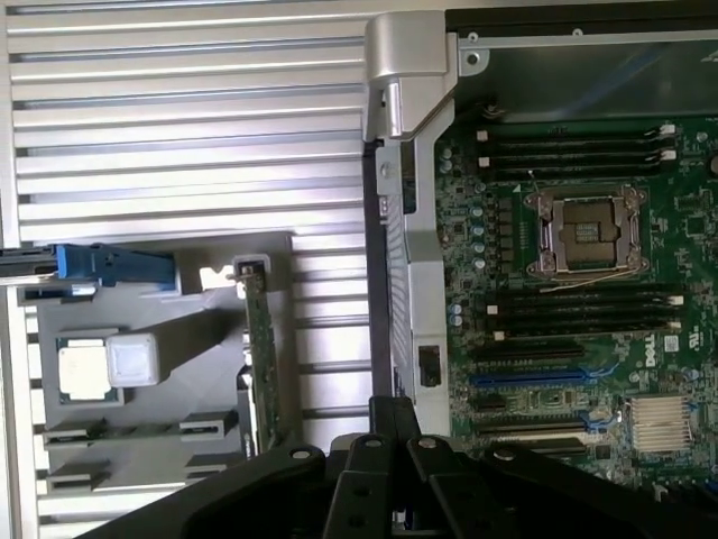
* **the gpu at x=259, y=337 distance to camera (millimetres):** 315
* **spatial distance the spot at pixel x=342, y=94 to the gpu at x=259, y=337 (millimetres):** 214
* **range offset the spot at pixel x=134, y=111 behind the spot at pixel x=397, y=20 (millimetres):** 169
* **range offset the spot at pixel x=447, y=292 behind the spot at pixel x=138, y=522 (millimetres):** 278
